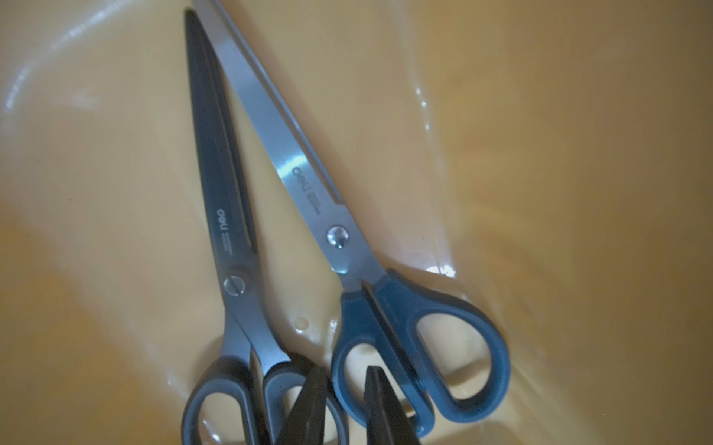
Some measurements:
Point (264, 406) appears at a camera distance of 4.1 in.
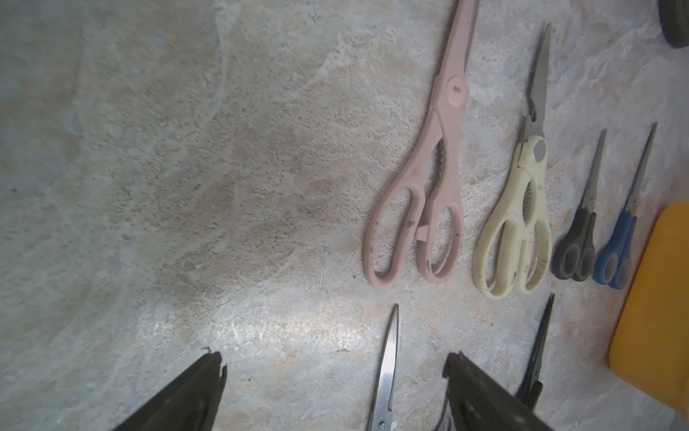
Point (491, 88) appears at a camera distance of 6.6 in.
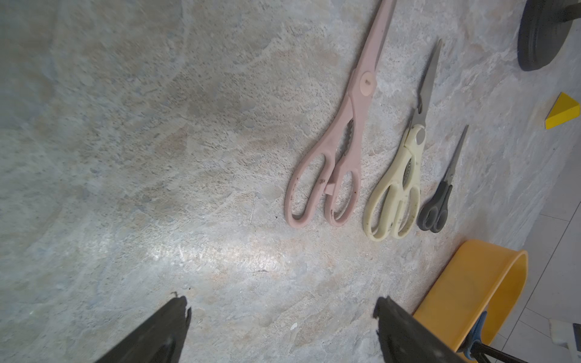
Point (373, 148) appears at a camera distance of 7.7 in.
